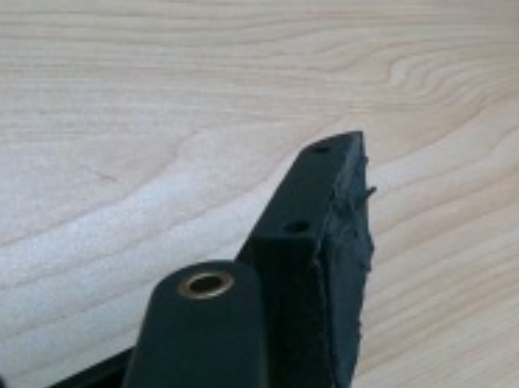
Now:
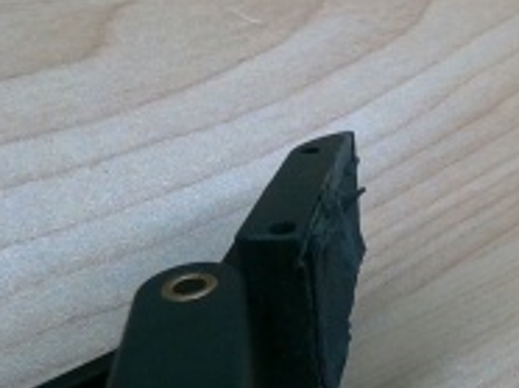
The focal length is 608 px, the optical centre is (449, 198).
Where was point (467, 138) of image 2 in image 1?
hidden
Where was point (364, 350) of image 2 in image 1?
out of view
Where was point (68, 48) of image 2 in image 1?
out of view
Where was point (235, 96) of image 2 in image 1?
[68, 249]
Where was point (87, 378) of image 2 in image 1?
on the gripper
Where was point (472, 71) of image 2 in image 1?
hidden
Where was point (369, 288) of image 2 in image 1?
out of view
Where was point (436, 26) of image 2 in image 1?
hidden
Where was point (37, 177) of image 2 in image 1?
out of view
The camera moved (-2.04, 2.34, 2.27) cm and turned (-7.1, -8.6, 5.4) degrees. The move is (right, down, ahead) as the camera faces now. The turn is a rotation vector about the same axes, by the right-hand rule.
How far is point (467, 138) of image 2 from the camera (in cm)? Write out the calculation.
Same point in image 1: hidden, so can't triangulate
Depth by eye ≈ 15.4 cm
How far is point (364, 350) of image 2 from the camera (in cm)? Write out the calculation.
Same point in image 1: out of view, so can't triangulate
Depth by eye ≈ 11.6 cm
